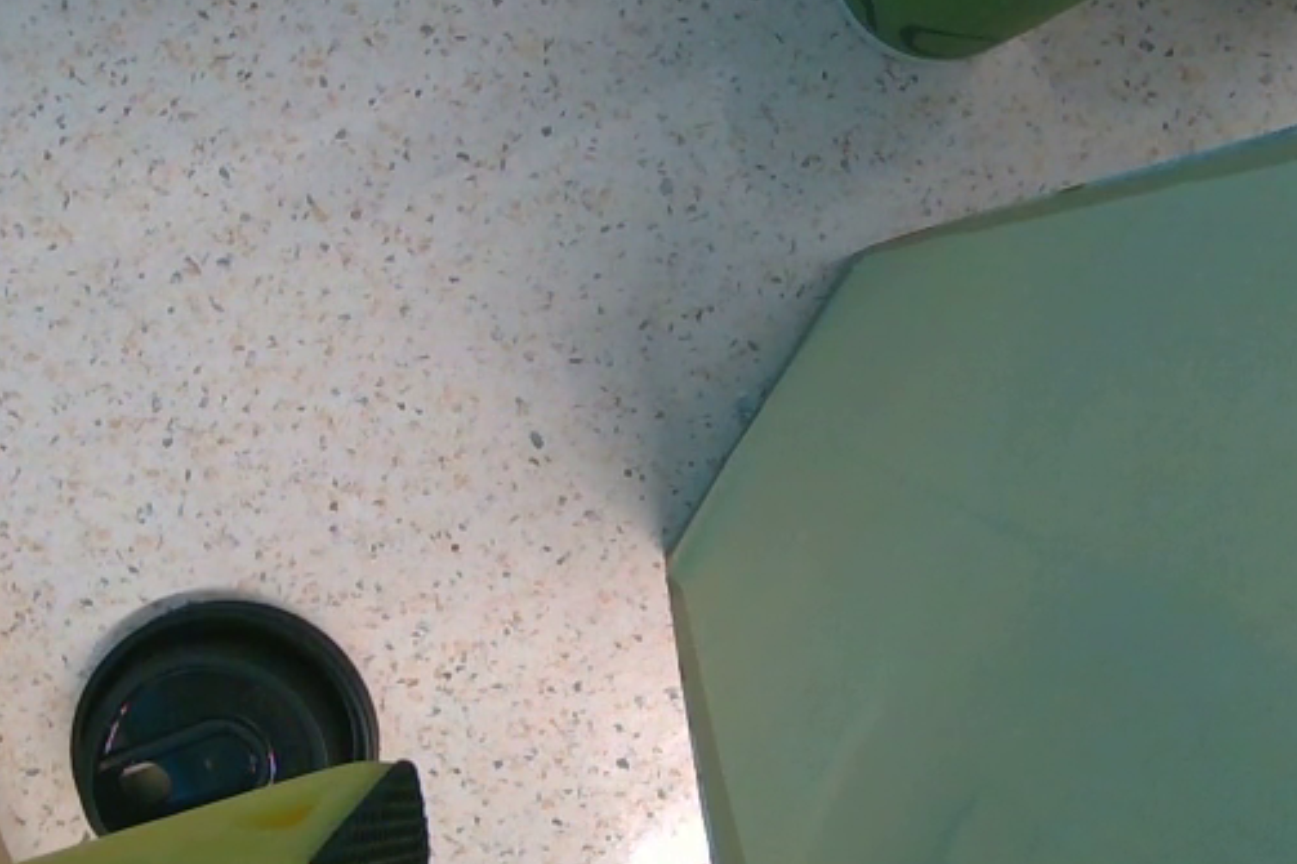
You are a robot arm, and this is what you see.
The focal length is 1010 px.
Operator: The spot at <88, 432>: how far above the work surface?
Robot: About 0.0 cm
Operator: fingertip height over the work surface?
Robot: About 21.7 cm
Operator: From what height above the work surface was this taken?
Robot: About 30.6 cm
